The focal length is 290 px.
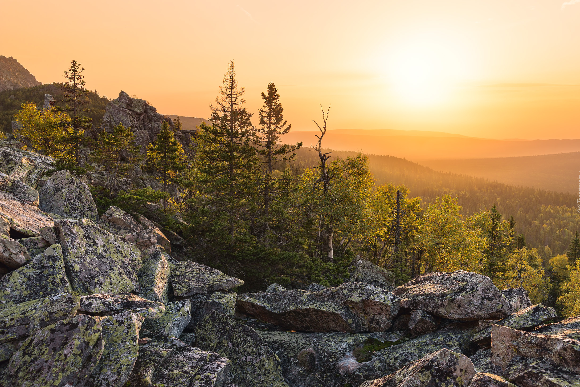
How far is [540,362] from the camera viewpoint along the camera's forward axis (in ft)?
18.6

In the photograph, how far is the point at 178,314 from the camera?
9102mm

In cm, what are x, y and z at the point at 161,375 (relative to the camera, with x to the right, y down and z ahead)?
(-285, 405, 636)

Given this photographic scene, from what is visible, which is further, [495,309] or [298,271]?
[298,271]

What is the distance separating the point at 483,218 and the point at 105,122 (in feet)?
325

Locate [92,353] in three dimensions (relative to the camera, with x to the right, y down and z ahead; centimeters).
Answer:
(-382, 310, 554)

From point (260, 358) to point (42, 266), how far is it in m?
6.33

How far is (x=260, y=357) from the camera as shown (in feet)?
27.6

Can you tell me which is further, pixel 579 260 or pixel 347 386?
pixel 579 260

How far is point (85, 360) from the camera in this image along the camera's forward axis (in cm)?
546

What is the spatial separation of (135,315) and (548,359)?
890 cm

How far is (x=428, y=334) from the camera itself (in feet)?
31.6

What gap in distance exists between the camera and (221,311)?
10.7m

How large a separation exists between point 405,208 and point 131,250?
54.6 metres

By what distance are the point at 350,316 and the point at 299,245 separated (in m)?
17.2

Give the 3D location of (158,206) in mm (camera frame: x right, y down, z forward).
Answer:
(-10211, 986, 22209)

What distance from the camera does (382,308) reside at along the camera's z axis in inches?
418

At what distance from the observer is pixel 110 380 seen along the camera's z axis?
220 inches

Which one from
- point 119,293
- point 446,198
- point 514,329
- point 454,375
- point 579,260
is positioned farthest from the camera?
point 579,260

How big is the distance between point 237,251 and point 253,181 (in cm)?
796

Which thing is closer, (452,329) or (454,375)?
(454,375)

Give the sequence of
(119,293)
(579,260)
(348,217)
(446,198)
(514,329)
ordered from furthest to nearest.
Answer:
(579,260), (446,198), (348,217), (119,293), (514,329)

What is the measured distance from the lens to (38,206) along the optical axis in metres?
12.4
